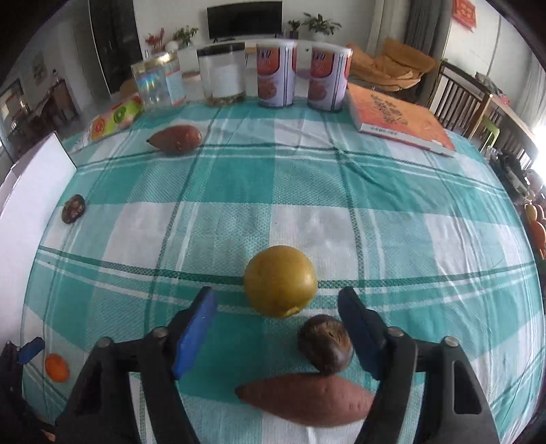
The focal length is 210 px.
Which one is farther, camera-wise: the dark round fruit located at column 324, row 343 or point column 368, row 168? Answer: Point column 368, row 168
Depth to the yellow fruit located at column 280, row 280, please. Give it in centimetres. Answer: 12.0 centimetres
What's the range from the camera to the sweet potato located at column 307, row 398 (centimetres)? Answer: 9.2 centimetres
Along the viewing direction, how far away is point column 236, row 339 (centimetres)? Answer: 13.8 centimetres
Point column 216, row 366 closer than point column 343, row 108? Answer: Yes
